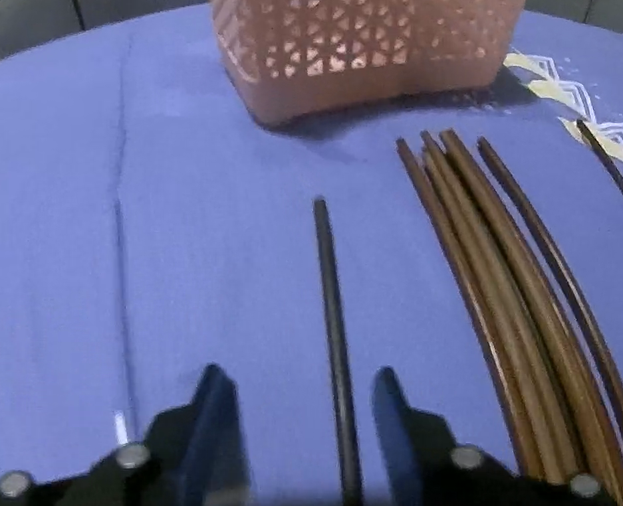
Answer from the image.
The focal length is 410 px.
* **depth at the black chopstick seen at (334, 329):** 13.2cm.
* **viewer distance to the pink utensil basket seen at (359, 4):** 14.8cm.
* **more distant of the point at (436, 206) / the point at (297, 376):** The point at (436, 206).
